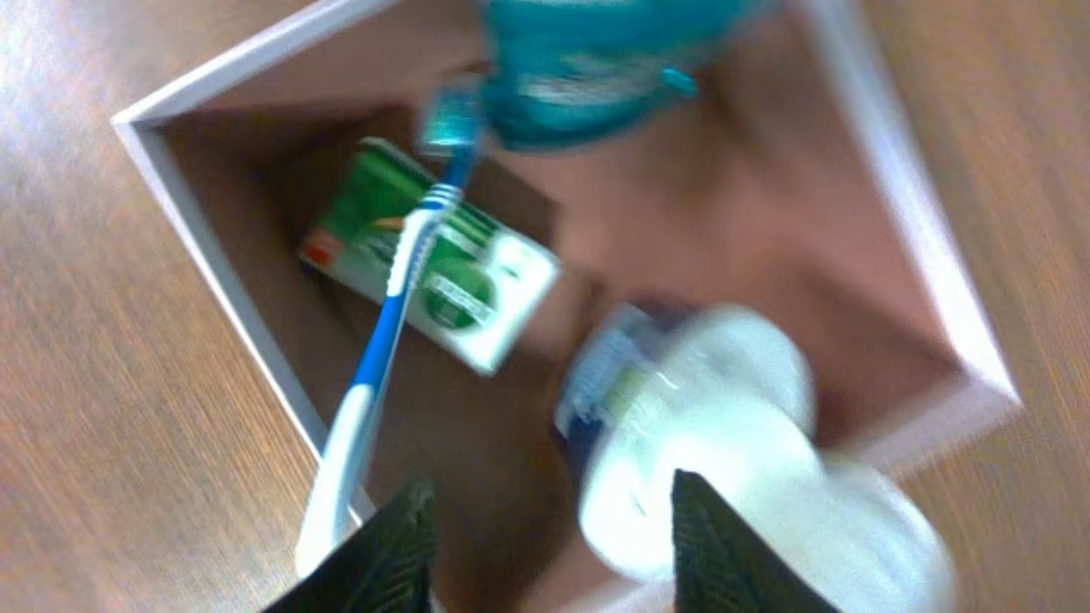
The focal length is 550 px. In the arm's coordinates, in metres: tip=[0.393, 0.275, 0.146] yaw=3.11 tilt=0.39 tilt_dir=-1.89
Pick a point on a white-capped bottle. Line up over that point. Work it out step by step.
White-capped bottle: pixel (716, 452)
Spot straight below the gripper: (501, 364)
Gap right in the image ≈ 0.046 m
Gap up in the image ≈ -0.003 m
Image right, in the arm's axes = (cos(yaw), sin(yaw)) = (cos(3.11), sin(3.11)) = (-1.000, 0.032)
Image up, in the arm's axes = (-sin(yaw), cos(yaw)) = (-0.032, -1.000)
Move = gap right · image right + gap up · image up = 0.046 · (-1.000, 0.032) + (-0.003) · (-0.032, -1.000) = (-0.046, 0.004) m
New position = tip + move = (0.393, 0.275) + (-0.046, 0.004) = (0.347, 0.279) m
Distance to move = √((-0.046)² + 0.004²) = 0.046 m
Lined up already (within 0.02 m)? 0.046 ≥ 0.02, so no
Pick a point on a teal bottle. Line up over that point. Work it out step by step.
Teal bottle: pixel (586, 68)
Spot straight below the gripper: (501, 364)
Gap right in the image ≈ 0.017 m
Gap up in the image ≈ 0.094 m
Image right, in the arm's axes = (cos(yaw), sin(yaw)) = (cos(3.11), sin(3.11)) = (-1.000, 0.032)
Image up, in the arm's axes = (-sin(yaw), cos(yaw)) = (-0.032, -1.000)
Move = gap right · image right + gap up · image up = 0.017 · (-1.000, 0.032) + 0.094 · (-0.032, -1.000) = (-0.020, -0.093) m
New position = tip + move = (0.393, 0.275) + (-0.020, -0.093) = (0.373, 0.182) m
Distance to move = √((-0.020)² + (-0.093)²) = 0.095 m
Lined up already (within 0.02 m)? 0.095 ≥ 0.02, so no
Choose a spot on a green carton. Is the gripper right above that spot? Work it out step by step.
Green carton: pixel (438, 257)
Spot straight below the gripper: (501, 364)
Gap right in the image ≈ -0.025 m
Gap up in the image ≈ 0.045 m
Image right, in the arm's axes = (cos(yaw), sin(yaw)) = (cos(3.11), sin(3.11)) = (-1.000, 0.032)
Image up, in the arm's axes = (-sin(yaw), cos(yaw)) = (-0.032, -1.000)
Move = gap right · image right + gap up · image up = -0.025 · (-1.000, 0.032) + 0.045 · (-0.032, -1.000) = (0.024, -0.046) m
New position = tip + move = (0.393, 0.275) + (0.024, -0.046) = (0.417, 0.229) m
Distance to move = √(0.024² + (-0.046)²) = 0.052 m
Lined up (within 0.02 m)? 0.052 ≥ 0.02, so no
